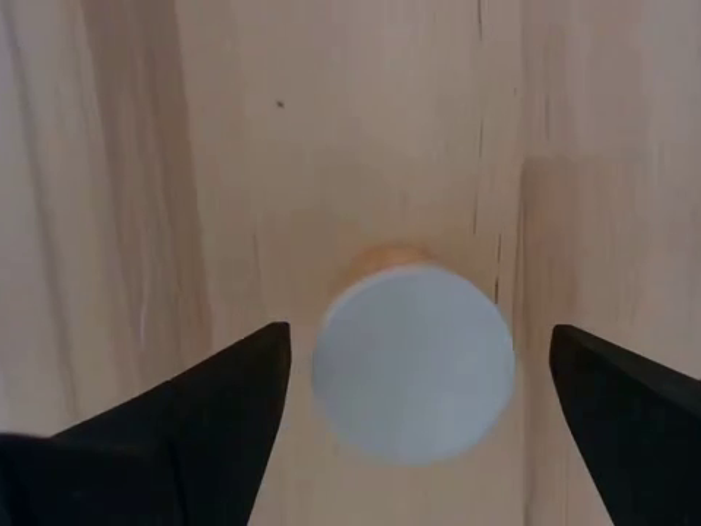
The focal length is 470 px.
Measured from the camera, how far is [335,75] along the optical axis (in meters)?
0.155

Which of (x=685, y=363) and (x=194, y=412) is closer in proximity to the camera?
(x=194, y=412)

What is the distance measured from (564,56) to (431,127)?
5.1cm

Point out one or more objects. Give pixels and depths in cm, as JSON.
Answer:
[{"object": "orange bottle", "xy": [414, 366], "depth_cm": 11.0}]

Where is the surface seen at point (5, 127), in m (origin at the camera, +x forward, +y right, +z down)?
(0.158, -0.109, -0.043)

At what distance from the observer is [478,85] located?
154mm

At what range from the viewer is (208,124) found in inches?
6.20

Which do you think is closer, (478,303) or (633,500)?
(633,500)

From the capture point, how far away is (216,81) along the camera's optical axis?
0.510 feet

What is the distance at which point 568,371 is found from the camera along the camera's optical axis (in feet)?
0.319

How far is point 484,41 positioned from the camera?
152 millimetres

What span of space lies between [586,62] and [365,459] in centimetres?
16.0

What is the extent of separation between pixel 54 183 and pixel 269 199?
0.227 ft

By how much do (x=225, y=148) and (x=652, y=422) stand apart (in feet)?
0.458

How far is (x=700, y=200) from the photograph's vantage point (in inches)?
6.27

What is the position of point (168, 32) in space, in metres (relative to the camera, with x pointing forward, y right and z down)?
(0.153, -0.057, -0.072)

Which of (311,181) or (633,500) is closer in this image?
(633,500)

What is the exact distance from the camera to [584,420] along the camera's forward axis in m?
0.091
